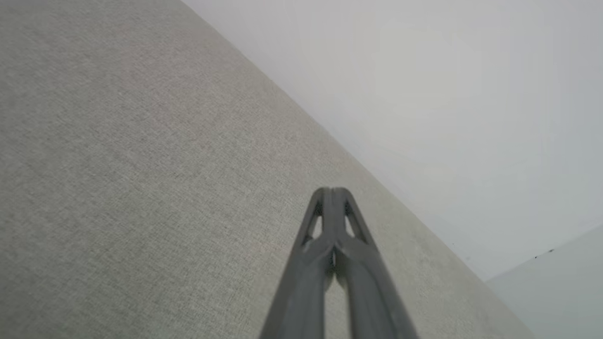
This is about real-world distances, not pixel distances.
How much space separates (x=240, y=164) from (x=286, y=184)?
0.157 ft

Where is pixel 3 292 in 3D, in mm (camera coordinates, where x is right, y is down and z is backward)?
(-138, 57, -154)

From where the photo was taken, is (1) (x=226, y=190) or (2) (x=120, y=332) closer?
(2) (x=120, y=332)

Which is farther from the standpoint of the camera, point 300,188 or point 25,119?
point 300,188

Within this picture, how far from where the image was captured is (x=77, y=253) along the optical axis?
17.7 centimetres

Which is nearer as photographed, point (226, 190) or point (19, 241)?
point (19, 241)

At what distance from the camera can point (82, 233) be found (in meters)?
0.18

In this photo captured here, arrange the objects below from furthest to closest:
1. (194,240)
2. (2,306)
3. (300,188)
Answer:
(300,188), (194,240), (2,306)

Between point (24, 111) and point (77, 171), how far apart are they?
5.3 centimetres

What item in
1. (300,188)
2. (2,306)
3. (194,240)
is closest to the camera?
(2,306)

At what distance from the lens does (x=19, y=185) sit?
17.9 centimetres

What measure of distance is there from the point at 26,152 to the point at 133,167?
0.06 metres

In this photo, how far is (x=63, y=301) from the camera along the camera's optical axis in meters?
0.16

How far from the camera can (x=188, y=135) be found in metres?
0.26

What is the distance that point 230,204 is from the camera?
9.70 inches

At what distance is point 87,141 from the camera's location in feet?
0.70

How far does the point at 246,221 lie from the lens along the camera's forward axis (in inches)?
9.64

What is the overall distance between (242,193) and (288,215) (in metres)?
0.04

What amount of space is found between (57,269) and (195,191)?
0.291ft

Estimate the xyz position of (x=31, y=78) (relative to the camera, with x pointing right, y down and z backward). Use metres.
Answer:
(-0.184, -0.063, -0.219)

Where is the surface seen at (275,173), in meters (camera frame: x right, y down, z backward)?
(-0.024, 0.004, -0.296)

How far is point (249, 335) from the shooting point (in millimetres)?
202

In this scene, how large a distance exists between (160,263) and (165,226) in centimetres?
2.4
